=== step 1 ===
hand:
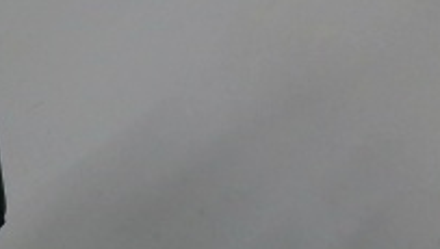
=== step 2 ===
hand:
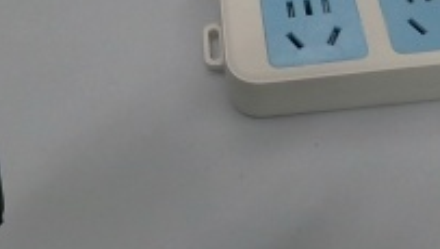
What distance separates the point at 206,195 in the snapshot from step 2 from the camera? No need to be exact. It's about 0.18 m away.
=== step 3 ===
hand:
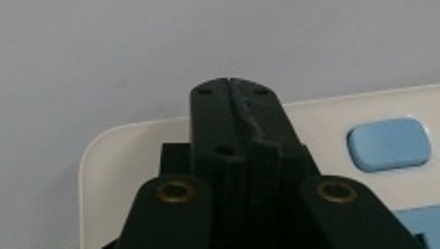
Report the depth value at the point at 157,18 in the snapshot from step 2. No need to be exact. The camera is 0.22 m from the point at 157,18 in the snapshot from step 2.
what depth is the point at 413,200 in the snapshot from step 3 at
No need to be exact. Roughly 0.11 m.
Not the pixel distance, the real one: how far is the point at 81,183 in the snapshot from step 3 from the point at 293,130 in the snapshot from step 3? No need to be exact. I'd say 0.05 m.
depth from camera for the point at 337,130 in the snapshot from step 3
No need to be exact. 0.12 m.
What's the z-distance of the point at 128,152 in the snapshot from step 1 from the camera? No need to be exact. Around 0.18 m.
